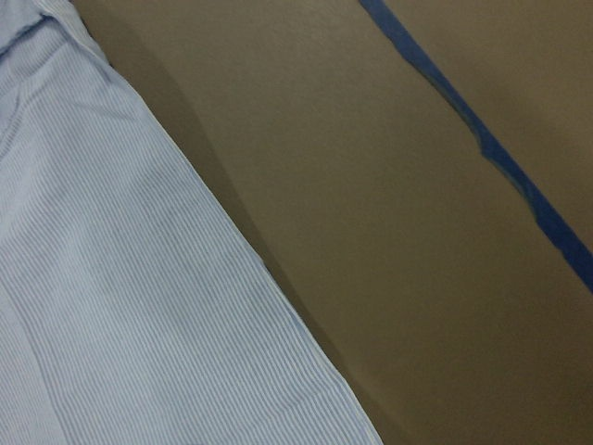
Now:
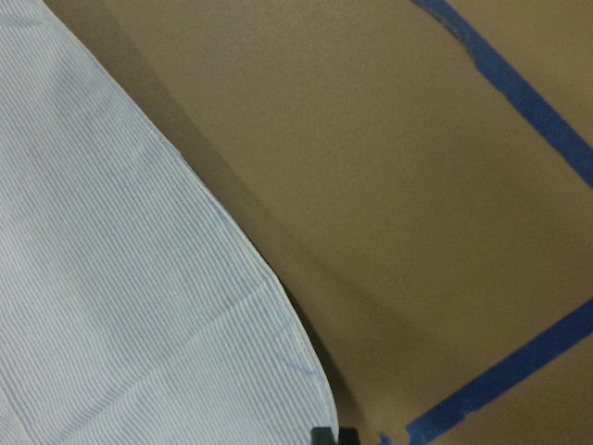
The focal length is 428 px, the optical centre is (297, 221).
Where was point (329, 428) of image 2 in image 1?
out of view
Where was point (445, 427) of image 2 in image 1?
out of view
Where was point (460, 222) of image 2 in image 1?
[511, 361]
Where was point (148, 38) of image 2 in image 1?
[234, 146]
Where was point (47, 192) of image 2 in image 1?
[127, 272]
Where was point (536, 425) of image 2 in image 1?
out of view
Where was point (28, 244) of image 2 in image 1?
[105, 318]
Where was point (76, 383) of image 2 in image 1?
out of view
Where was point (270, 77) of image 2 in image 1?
[345, 200]
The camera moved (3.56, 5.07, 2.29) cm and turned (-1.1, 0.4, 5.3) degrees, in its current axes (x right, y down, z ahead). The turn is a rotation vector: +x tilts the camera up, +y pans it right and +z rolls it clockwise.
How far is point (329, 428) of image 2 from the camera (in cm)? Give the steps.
In image 1: out of view, so can't triangulate
Estimated depth ≈ 14.9 cm
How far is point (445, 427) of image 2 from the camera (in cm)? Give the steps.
In image 1: out of view, so can't triangulate
Estimated depth ≈ 17.2 cm
